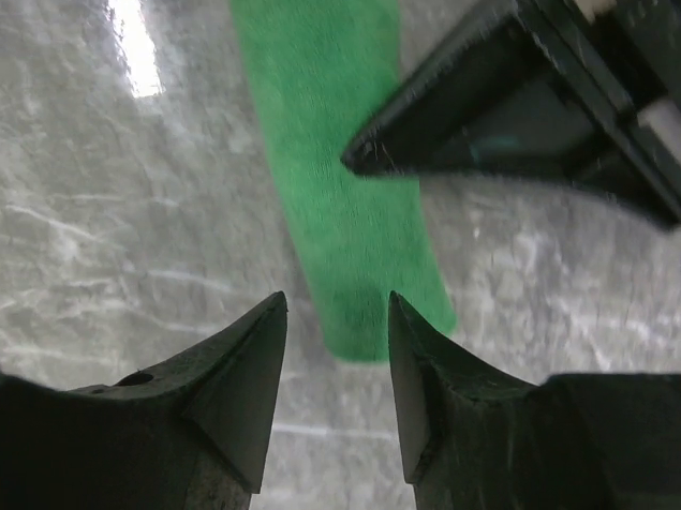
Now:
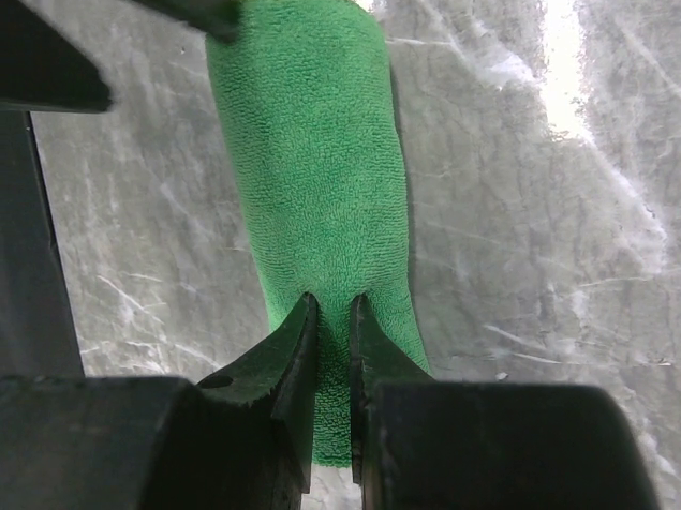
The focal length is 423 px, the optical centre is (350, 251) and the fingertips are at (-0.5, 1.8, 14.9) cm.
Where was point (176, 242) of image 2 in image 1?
[146, 149]
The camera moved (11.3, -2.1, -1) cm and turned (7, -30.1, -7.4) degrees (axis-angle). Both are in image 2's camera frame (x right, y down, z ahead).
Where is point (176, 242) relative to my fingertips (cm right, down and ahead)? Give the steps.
In image 1: (146, 149)
Lens distortion: small
With the camera's turn undone = (146, 149) rotated by (-7, 30.1, 7.4) degrees = (393, 201)
Disparity in x = 393 - 176 = 217 px
Pixels from centre = 393 - 350 = 43 px
Depth = (focal length * move right - pixels from centre * move ahead) / disparity = (423 * 11.3 - 43 * (-1)) / 217 = (4779.9 - (-43)) / 217 = 4822.9 / 217 = 22.2 cm
Right of the camera = (x - centre x) * depth / focal length = (176 - 350) * 22.2 / 423 = -9.1 cm
Down from the camera = (y - centre y) * depth / focal length = (242 - 251) * 22.2 / 423 = -0.5 cm
From the fingertips = (right, down, depth) - fingertips = (-9.1, -0.5, 22.2) - (-0.5, 1.8, 14.9) = (-8.6, -2.3, 7.3) cm
Would the fingertips close on that exact spot? no
